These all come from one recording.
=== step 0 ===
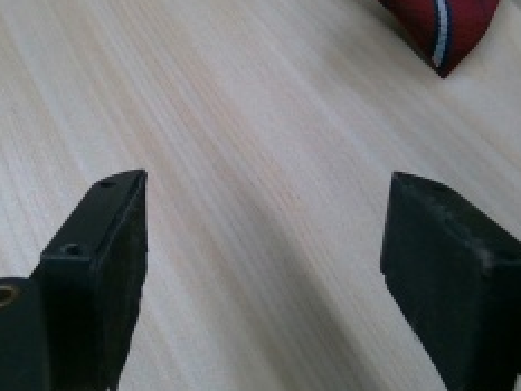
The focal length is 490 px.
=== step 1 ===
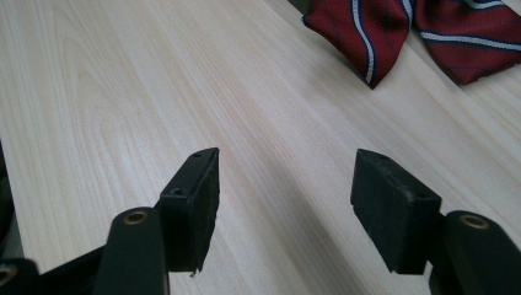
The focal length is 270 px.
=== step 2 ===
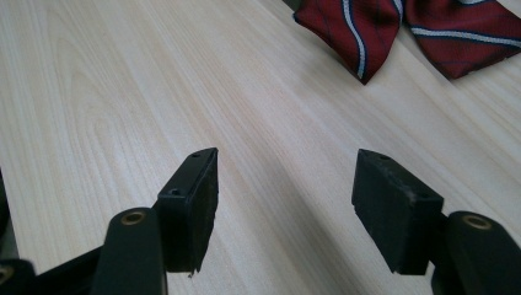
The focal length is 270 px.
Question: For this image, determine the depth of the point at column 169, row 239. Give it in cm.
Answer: 7.1 cm

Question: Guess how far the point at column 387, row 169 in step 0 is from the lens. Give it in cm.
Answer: 15.8 cm

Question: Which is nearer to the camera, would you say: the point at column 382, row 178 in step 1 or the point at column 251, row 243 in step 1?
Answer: The point at column 382, row 178 in step 1

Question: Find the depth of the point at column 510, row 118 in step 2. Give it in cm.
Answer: 14.6 cm

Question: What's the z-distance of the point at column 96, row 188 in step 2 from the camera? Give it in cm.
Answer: 16.3 cm

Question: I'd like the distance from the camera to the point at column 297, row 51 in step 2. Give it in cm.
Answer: 18.0 cm

